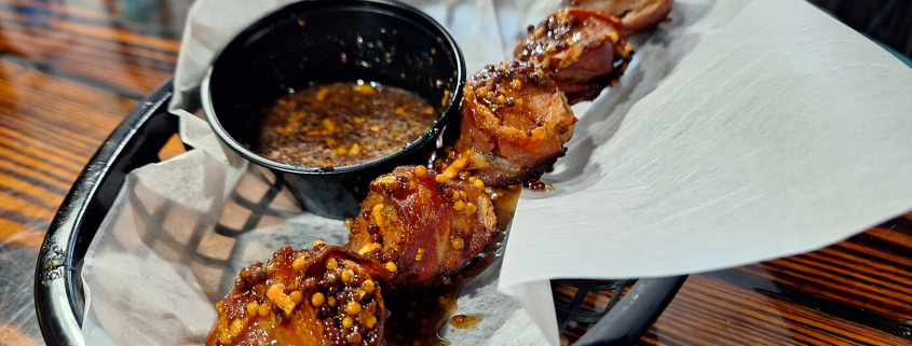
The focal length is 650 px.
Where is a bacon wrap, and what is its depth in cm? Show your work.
Position in the image: (423, 225)
Endpoints: (350, 233), (497, 219)
Span in pixels = √((497 − 350)² + (233 − 219)²) = 148 px
True span ≈ 3.2 cm
Distance = focal length × true span / span in pixels = 650 × 3.2 / 148 = 14.1 cm
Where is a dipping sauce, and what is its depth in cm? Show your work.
Position in the image: (341, 124)
Endpoints: (259, 135), (438, 113)
Span in pixels = √((438 − 259)² + (135 − 113)²) = 180 px
True span ≈ 5.5 cm
Distance = focal length × true span / span in pixels = 650 × 5.5 / 180 = 19.9 cm
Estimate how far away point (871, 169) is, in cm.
11.1
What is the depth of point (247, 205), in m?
0.177
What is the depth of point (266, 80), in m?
0.203
